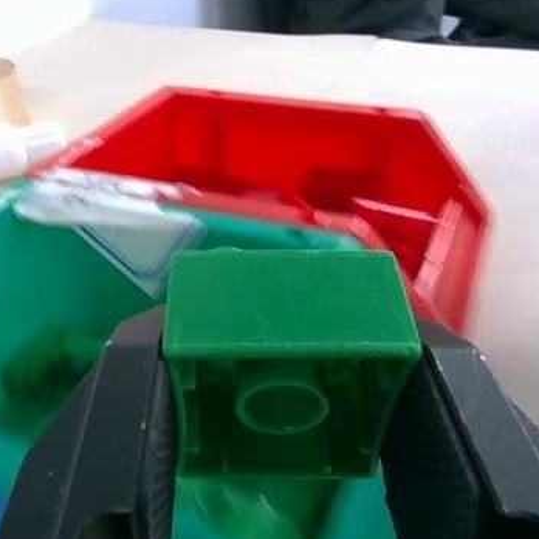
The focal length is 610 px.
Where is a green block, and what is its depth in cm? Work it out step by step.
Pixel: (291, 347)
Edge pixels: (167, 362), (413, 364)
Apparent size = sqrt((413 - 167)^2 + (364 - 362)^2) = 246 px
True size ≈ 3.1 cm
Distance from the camera = focal length * true size / apparent size = 610 * 3.1 / 246 = 7.7 cm
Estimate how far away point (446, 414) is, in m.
0.066
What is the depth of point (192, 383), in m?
0.079
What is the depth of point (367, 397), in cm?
8.1
